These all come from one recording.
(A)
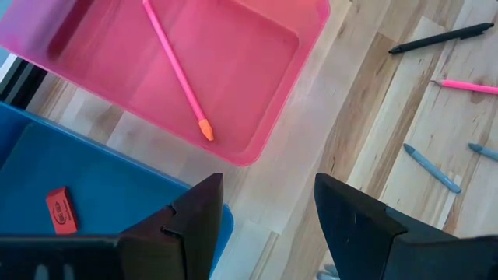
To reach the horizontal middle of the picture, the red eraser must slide right.
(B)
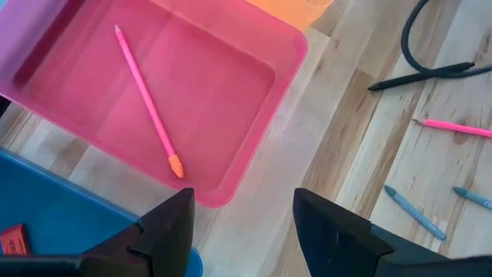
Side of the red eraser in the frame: left.
